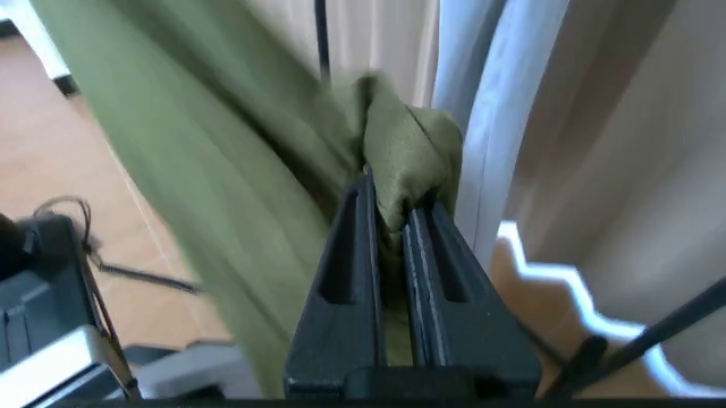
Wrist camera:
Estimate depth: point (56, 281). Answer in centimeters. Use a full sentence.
The camera's distance to point (56, 281) comes out to 44.1 cm.
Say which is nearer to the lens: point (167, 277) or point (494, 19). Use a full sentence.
Of point (167, 277) and point (494, 19), the camera is closer to point (494, 19).
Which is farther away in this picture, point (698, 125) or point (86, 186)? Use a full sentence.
Depth comparison of point (698, 125) and point (86, 186): the farther is point (86, 186).
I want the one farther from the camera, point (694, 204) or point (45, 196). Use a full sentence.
Comparing point (45, 196) and point (694, 204), the more distant object is point (45, 196).
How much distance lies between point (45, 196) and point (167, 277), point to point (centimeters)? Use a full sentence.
The 3D distance between point (45, 196) and point (167, 277) comes to 59.8 cm.
